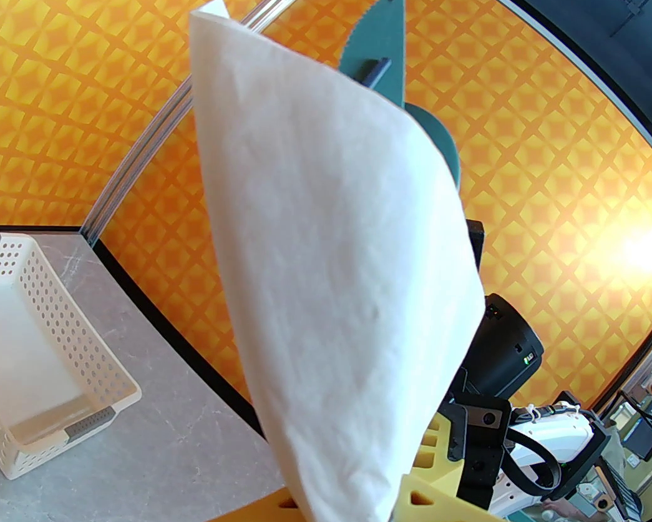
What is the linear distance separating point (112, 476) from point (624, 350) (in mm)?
867

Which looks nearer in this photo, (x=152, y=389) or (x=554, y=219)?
(x=152, y=389)

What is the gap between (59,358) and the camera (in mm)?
462

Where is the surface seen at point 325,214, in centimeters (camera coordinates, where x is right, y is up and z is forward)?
(0.0, 0.7, 5.9)

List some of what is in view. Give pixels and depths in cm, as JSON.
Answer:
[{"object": "napkin", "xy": [341, 270], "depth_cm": 6.0}]

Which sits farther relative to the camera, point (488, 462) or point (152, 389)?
point (152, 389)

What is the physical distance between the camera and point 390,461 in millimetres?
60

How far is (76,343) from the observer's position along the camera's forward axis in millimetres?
461

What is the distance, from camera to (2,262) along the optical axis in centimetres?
44.2

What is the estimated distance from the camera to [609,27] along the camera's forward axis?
2.10m

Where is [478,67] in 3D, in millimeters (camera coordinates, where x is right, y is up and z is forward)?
(274, 357, 670)

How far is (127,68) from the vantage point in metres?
0.59

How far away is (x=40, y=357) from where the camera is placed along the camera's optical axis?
43.4 cm

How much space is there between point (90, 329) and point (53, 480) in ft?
0.66

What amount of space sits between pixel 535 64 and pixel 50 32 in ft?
2.66

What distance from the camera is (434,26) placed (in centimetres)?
67.9

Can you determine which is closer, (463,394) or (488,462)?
(488,462)

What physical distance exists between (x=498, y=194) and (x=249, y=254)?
0.70m
